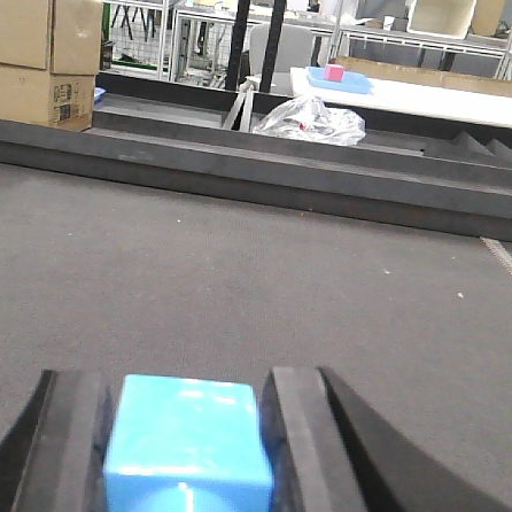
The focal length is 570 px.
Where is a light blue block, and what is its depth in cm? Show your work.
Location: (183, 441)
Edge pixels: (105, 462), (269, 462)
Size in pixels = 269 - 105 = 164 px
True size ≈ 2.7 cm
Distance from the camera = focal length · true size / size in pixels = 570 · 2.7 / 164 = 9.4 cm
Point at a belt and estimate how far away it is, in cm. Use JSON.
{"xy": [163, 264], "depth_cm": 72.8}
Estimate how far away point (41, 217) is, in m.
0.81
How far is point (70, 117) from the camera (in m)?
1.03
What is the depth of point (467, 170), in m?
1.05
